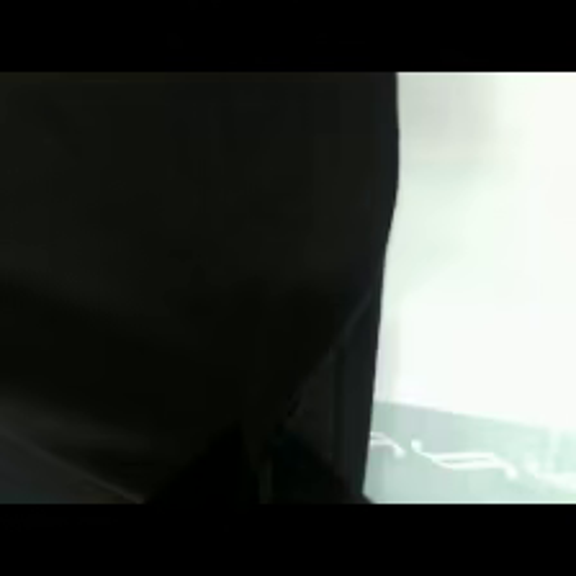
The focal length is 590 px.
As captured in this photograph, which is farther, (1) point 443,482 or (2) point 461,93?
(1) point 443,482

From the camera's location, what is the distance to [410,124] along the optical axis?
150mm

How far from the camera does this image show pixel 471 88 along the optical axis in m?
0.140

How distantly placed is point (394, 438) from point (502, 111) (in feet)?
0.390

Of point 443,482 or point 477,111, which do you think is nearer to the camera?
point 477,111

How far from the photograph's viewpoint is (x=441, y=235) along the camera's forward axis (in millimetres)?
163

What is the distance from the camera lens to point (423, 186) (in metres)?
0.157

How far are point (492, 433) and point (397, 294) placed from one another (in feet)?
0.200

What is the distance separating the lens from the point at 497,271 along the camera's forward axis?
0.163 meters

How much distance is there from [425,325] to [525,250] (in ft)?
0.122

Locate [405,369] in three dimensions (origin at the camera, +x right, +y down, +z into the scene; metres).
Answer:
(0.051, 0.016, 0.194)

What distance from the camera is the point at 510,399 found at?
0.612ft

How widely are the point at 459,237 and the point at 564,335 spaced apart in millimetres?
42

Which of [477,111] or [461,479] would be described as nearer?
[477,111]

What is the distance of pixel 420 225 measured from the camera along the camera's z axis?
16.4 centimetres

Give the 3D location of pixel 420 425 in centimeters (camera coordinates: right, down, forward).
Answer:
(6.0, 3.7, 20.7)

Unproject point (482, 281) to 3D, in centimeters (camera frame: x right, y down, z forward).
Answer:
(6.6, -1.1, 16.7)

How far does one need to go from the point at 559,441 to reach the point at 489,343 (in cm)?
4.3

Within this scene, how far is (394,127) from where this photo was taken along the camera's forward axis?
0.150 meters

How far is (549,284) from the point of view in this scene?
6.31 inches

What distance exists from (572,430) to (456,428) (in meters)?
0.034
